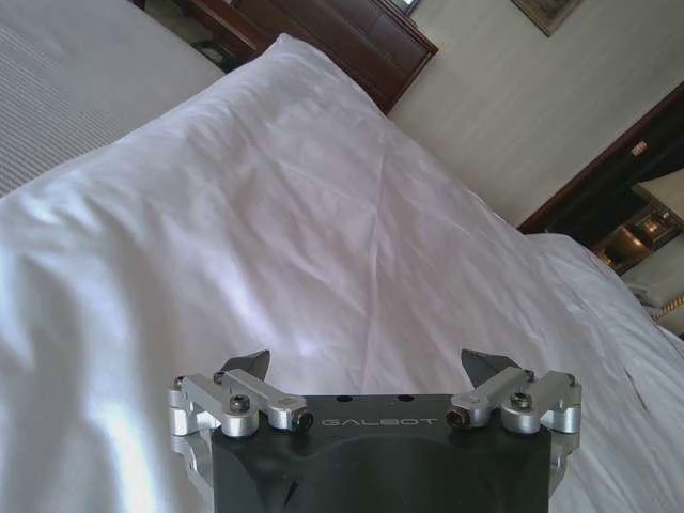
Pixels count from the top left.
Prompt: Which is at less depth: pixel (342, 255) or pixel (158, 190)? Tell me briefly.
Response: Of pixel (342, 255) and pixel (158, 190), the one in front from the camera's view is pixel (158, 190).

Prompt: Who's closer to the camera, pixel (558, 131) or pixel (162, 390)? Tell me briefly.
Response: Of pixel (558, 131) and pixel (162, 390), nearest the camera position is pixel (162, 390).

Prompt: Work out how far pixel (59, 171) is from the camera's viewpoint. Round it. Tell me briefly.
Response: In camera coordinates, pixel (59, 171) has a depth of 41 cm.

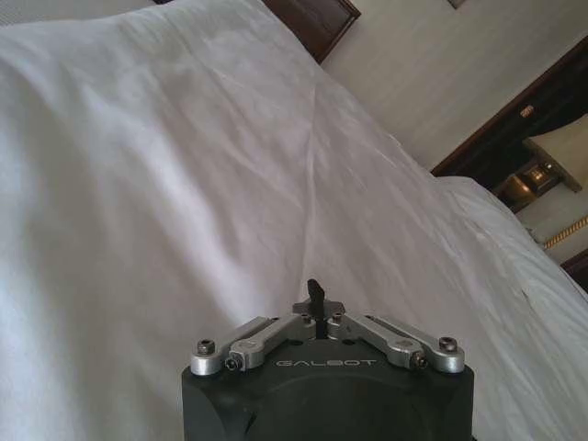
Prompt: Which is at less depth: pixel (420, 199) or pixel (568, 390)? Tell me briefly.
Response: Of pixel (420, 199) and pixel (568, 390), the one in front from the camera's view is pixel (568, 390).

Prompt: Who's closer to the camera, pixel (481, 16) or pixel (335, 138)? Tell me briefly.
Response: Of pixel (481, 16) and pixel (335, 138), nearest the camera position is pixel (335, 138).

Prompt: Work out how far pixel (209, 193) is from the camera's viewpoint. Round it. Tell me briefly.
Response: In camera coordinates, pixel (209, 193) has a depth of 28 cm.

